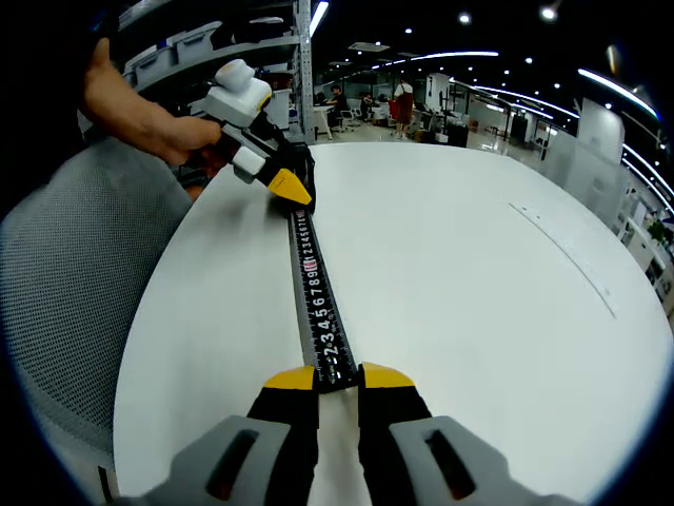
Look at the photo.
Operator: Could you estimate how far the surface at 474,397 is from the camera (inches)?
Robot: About 4.3 in.
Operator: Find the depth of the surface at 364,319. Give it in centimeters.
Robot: About 16.3 cm.
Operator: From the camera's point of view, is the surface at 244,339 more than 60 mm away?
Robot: Yes.
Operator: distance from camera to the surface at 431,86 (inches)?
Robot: About 157.7 in.
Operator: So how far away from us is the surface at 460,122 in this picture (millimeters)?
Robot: About 3782 mm.
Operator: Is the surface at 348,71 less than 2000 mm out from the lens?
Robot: No.
